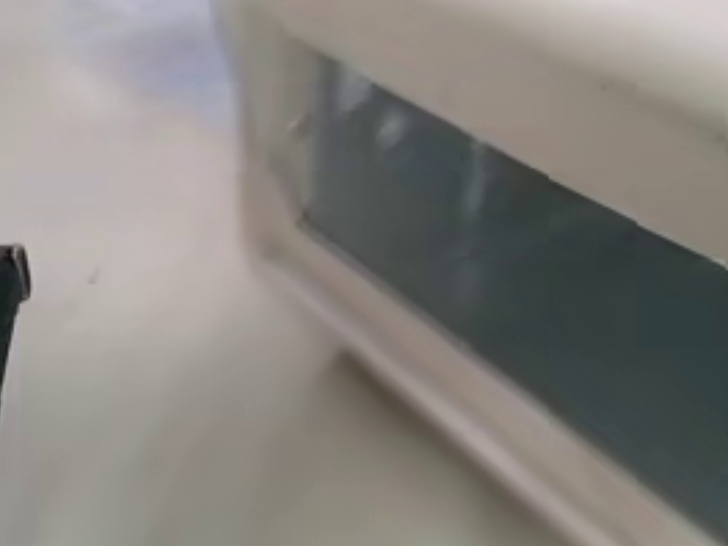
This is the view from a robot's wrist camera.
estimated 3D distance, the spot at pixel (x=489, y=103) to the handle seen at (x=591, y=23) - 2 cm.
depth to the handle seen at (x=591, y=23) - 10 cm.
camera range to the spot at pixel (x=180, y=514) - 28 cm.
